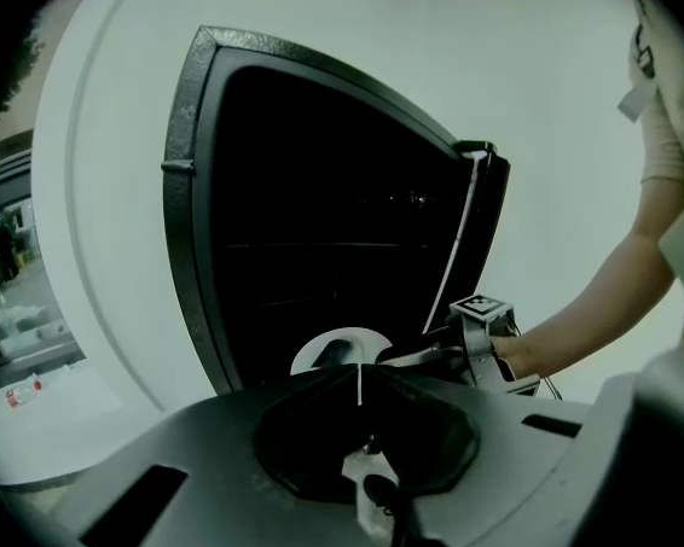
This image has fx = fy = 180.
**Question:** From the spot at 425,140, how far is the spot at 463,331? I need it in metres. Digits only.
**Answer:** 0.227

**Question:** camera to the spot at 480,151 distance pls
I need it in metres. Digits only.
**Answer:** 0.206

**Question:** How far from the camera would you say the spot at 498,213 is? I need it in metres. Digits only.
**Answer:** 0.223

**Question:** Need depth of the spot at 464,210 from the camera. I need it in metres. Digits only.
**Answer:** 0.258

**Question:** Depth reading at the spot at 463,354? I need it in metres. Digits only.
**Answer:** 0.162

